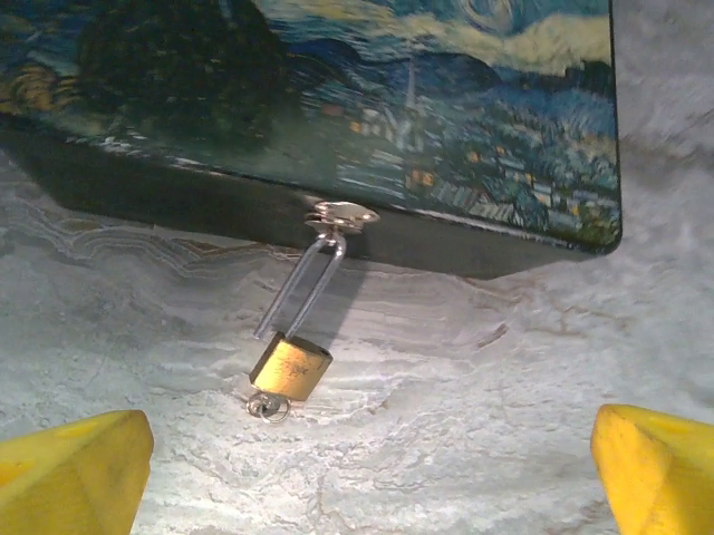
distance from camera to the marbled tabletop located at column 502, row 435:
24.6 cm
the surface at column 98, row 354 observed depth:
19.0 cm
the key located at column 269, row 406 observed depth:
20.8 cm
